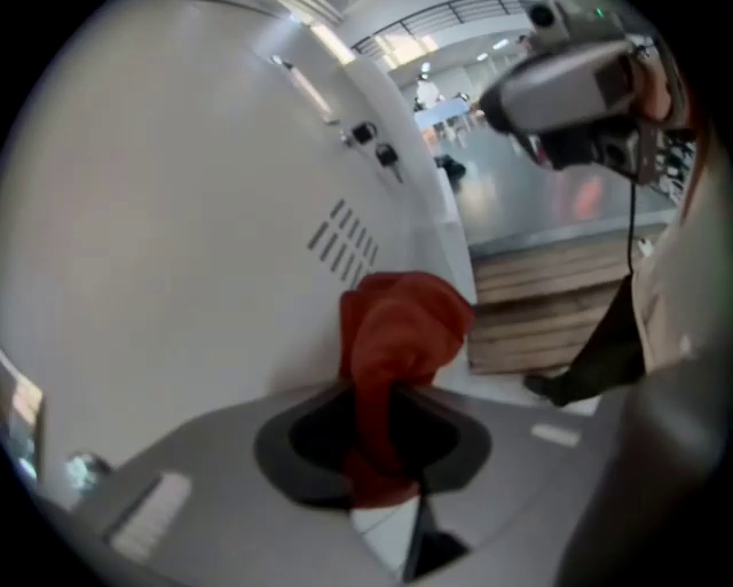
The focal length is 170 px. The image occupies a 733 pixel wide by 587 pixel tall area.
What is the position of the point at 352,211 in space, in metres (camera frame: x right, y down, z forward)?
(-0.014, -0.070, 0.139)

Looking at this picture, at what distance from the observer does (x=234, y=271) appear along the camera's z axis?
0.196 ft

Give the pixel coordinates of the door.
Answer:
(172, 229)

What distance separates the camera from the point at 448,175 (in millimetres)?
1574

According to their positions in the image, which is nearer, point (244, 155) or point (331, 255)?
point (244, 155)

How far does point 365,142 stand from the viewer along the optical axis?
0.158m

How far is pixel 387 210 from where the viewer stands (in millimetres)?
205

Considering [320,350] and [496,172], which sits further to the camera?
[496,172]

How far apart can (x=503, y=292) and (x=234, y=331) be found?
1.094 m

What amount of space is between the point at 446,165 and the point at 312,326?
218.4 centimetres

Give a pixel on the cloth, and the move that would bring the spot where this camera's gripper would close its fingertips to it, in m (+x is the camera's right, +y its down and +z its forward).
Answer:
[394, 327], offset (0.008, -0.033, -0.009)

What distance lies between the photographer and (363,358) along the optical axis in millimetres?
96

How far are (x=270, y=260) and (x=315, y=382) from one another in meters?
0.066

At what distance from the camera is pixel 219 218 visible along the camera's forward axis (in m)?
0.055

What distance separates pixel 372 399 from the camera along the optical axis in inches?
3.47

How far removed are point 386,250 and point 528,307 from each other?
1007mm

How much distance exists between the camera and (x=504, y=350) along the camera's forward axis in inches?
28.03

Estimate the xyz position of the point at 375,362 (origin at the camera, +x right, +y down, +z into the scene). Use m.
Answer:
(0.004, 0.039, 0.092)

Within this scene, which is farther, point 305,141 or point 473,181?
point 473,181
